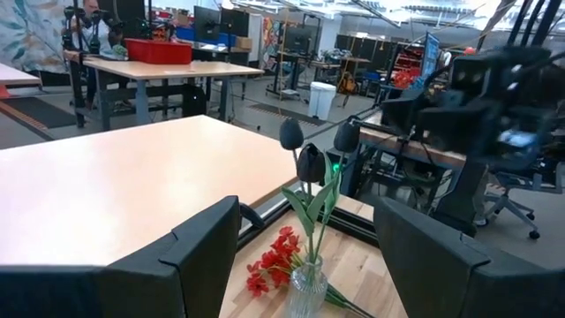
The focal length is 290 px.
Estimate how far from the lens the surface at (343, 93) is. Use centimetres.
558.0
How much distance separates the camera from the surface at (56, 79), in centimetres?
382.2
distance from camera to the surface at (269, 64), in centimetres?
544.2
